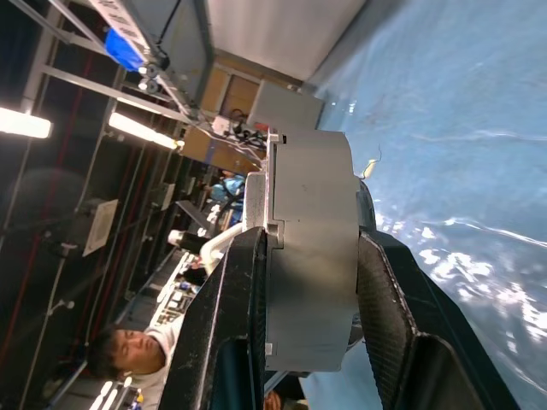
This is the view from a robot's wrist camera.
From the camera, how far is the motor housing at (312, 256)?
The motor housing at (312, 256) appears at a camera distance of 8.9 centimeters.
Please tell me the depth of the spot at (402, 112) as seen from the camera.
The camera is separated from the spot at (402, 112) by 40.1 centimeters.
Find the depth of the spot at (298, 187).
The estimated depth of the spot at (298, 187) from the camera is 9.4 centimeters.
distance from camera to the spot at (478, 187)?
In camera coordinates, the spot at (478, 187) has a depth of 23.3 centimeters.
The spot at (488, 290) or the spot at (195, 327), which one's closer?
Looking at the spot at (195, 327) and the spot at (488, 290), the camera sits closer to the spot at (195, 327).
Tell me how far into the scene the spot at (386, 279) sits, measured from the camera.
The spot at (386, 279) appears at a camera distance of 7.0 centimeters.
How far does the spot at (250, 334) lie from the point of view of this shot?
The photo places the spot at (250, 334) at a depth of 6.1 centimeters.
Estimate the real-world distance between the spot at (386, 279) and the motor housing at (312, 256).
The distance of the spot at (386, 279) from the motor housing at (312, 256) is about 2.3 centimeters.
